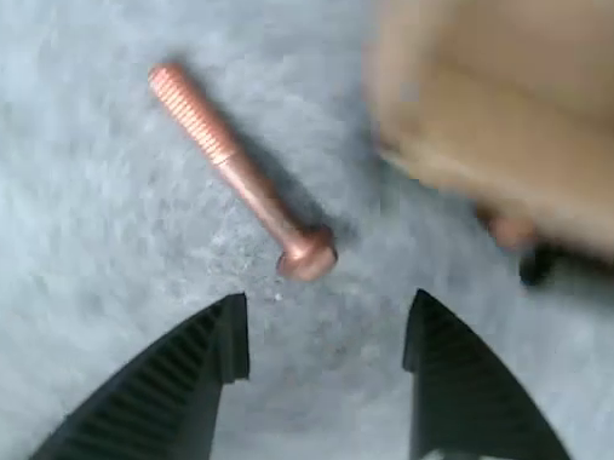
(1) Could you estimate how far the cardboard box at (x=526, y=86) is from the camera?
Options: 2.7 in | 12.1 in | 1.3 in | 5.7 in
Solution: 5.7 in
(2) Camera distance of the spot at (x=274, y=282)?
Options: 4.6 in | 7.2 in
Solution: 7.2 in
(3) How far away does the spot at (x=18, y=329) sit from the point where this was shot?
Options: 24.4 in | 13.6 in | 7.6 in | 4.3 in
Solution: 7.6 in
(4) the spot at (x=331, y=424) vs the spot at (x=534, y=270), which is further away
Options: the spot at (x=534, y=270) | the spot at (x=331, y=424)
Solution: the spot at (x=331, y=424)
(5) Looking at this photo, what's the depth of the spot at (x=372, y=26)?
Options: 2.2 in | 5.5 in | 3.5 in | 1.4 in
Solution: 5.5 in
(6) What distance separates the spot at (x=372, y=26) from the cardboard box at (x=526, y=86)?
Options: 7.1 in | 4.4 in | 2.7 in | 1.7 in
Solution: 1.7 in
